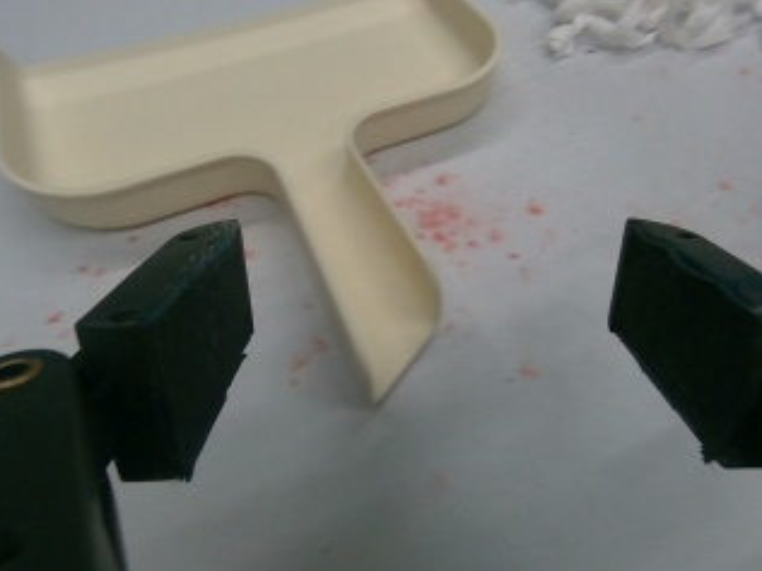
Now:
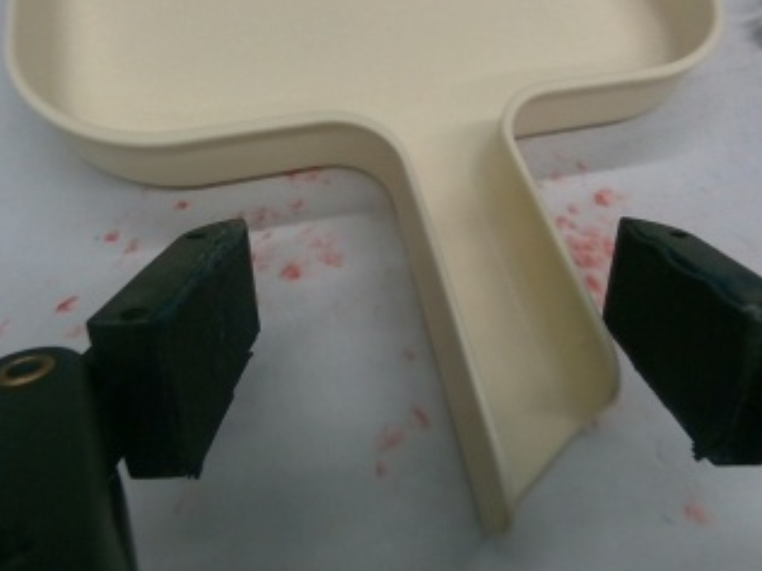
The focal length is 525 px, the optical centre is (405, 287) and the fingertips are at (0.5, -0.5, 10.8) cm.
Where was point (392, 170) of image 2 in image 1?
[277, 188]
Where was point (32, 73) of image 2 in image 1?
[8, 160]
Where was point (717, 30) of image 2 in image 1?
[499, 45]
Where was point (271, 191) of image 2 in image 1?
[197, 218]
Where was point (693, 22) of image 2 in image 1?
[487, 48]
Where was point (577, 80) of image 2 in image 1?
[400, 99]
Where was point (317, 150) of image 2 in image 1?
[224, 182]
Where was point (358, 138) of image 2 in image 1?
[252, 167]
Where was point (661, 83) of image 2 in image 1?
[468, 91]
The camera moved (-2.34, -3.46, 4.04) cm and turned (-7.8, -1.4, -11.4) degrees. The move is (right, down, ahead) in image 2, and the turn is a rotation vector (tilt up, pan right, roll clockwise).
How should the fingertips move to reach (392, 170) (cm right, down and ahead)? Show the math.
Match in image 1: (277, 188)
Lens distortion: small
Corrected for the turn = (277, 188) rotated by (7.8, 1.4, 11.4) degrees = (316, 89)
Shift in y = 89 - 170 = -81 px
Pixels from centre = 89 - 287 = -198 px
Depth = (focal length * move down - pixels from centre * move ahead) / shift = (525 * (-3.46) - (-198) * 4.04) / (-81) = (-1816.5 - (-799.92)) / (-81) = -1016.58 / (-81) = 12.6 cm
Right of the camera = (x - centre x) * depth / focal length = (392 - 405) * 12.6 / 525 = -0.3 cm
Down from the camera = (y - centre y) * depth / focal length = (170 - 287) * 12.6 / 525 = -2.8 cm
Offset = (right, down, depth) - fingertips = (-0.3, -2.8, 12.6) - (0.5, -0.5, 10.8) = (-0.8, -2.3, 1.8) cm
Between the fingers? no
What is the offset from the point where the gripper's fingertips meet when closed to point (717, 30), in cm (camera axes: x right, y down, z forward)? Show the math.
Match in image 1: (499, 45)
Lens distortion: small
Corrected for the turn = (499, 45) rotated by (7.8, 1.4, 11.4) degrees = (577, -22)
Shift in x = 577 - 717 = -140 px
Pixels from centre = 577 - 405 = 172 px
Depth = (focal length * move right - pixels from centre * move ahead) / shift = (525 * (-2.34) - 172 * 4.04) / (-140) = (-1228.5 - 694.88) / (-140) = -1923.38 / (-140) = 13.7 cm
Right of the camera = (x - centre x) * depth / focal length = (717 - 405) * 13.7 / 525 = 8.1 cm
Down from the camera = (y - centre y) * depth / focal length = (30 - 287) * 13.7 / 525 = -6.7 cm
Offset = (right, down, depth) - fingertips = (8.1, -6.7, 13.7) - (0.5, -0.5, 10.8) = (7.6, -6.2, 2.9) cm
Between the fingers? no
